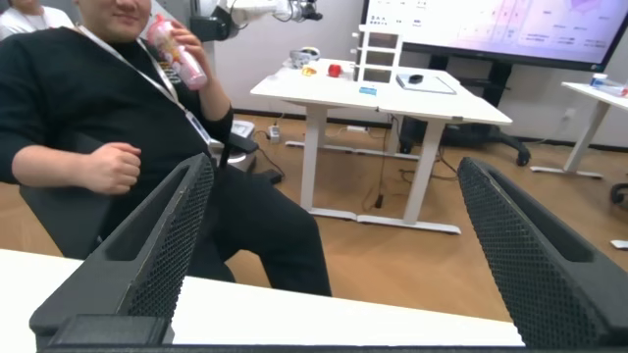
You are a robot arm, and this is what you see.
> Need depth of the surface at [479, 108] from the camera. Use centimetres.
The camera is 153.0 centimetres from the surface at [479, 108].
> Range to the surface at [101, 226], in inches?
25.7 inches or so.
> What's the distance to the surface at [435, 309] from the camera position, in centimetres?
Roughly 134.6 centimetres from the viewpoint.
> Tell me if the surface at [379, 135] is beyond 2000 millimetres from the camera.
Yes.
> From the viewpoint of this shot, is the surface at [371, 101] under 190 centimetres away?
Yes.
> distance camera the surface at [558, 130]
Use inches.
119.4 inches from the camera.
